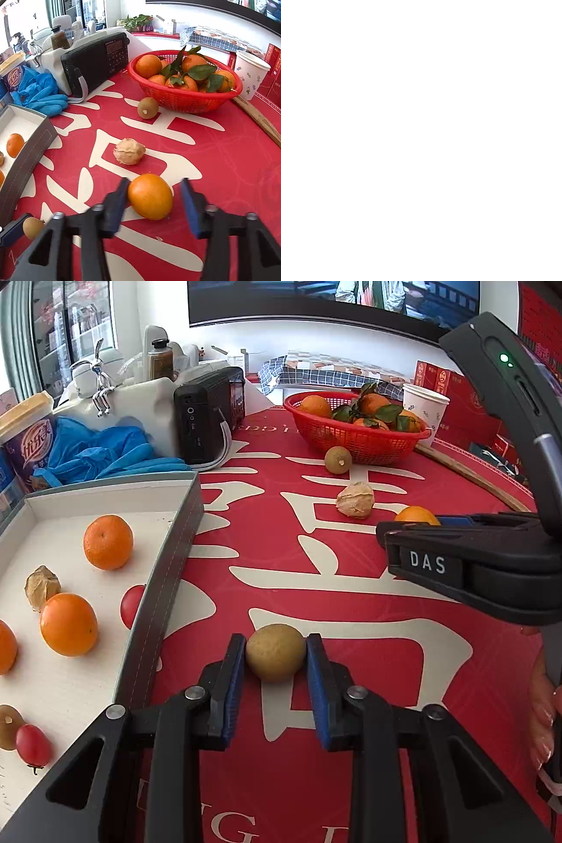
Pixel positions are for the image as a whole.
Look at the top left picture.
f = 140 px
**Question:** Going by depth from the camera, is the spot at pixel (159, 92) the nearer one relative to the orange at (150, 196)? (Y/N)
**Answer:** N.

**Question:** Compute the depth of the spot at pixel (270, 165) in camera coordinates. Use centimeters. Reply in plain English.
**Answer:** The estimated depth of the spot at pixel (270, 165) from the camera is 11.8 centimeters.

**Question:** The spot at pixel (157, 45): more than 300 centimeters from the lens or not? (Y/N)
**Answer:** N.

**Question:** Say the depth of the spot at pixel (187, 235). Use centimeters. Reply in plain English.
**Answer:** The spot at pixel (187, 235) lies at roughly 9.2 centimeters from the camera.

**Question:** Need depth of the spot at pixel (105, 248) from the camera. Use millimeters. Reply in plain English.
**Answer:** The camera sees the spot at pixel (105, 248) at a depth of 90 millimeters.

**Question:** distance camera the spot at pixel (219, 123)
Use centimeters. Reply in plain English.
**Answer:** From the viewpoint of this photo, the spot at pixel (219, 123) is 16.7 centimeters away.

